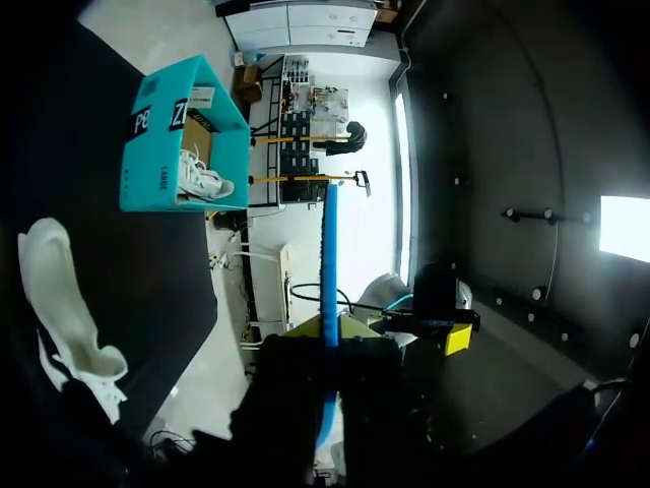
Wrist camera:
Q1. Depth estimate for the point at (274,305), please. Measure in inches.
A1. The point at (274,305) sits about 135.8 inches away.

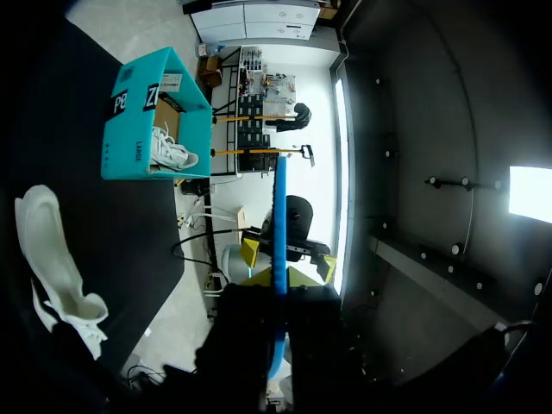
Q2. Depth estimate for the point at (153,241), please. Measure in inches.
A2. The point at (153,241) sits about 18.0 inches away.

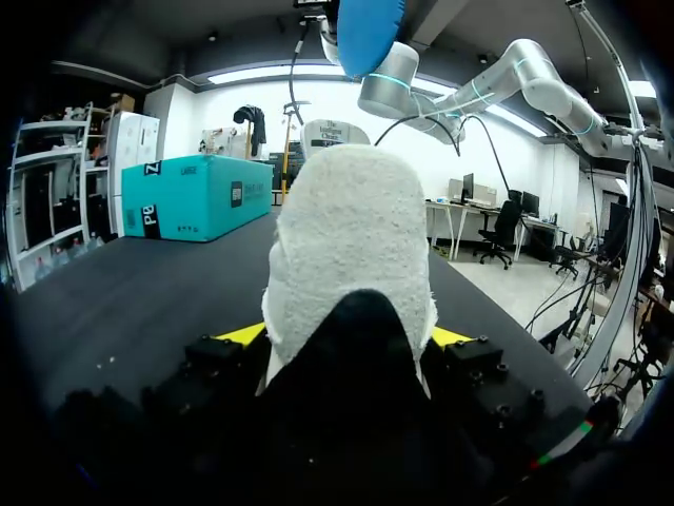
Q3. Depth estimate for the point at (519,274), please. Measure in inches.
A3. The point at (519,274) sits about 90.9 inches away.

